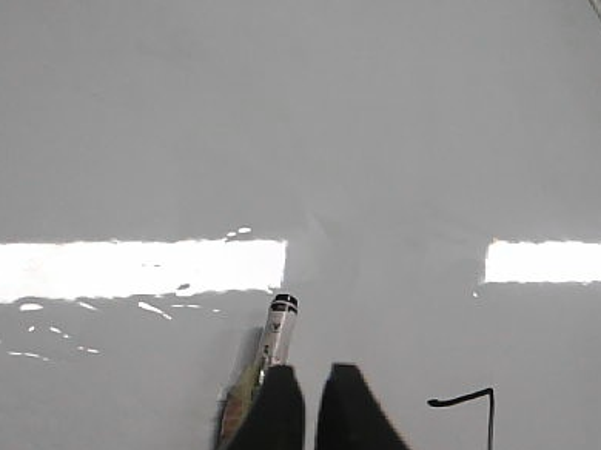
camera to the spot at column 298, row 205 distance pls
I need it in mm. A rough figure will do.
Close to 470 millimetres.
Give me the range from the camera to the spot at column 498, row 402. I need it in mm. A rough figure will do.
About 462 millimetres from the camera.
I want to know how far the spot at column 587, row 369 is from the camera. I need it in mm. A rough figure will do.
Maybe 509 millimetres.
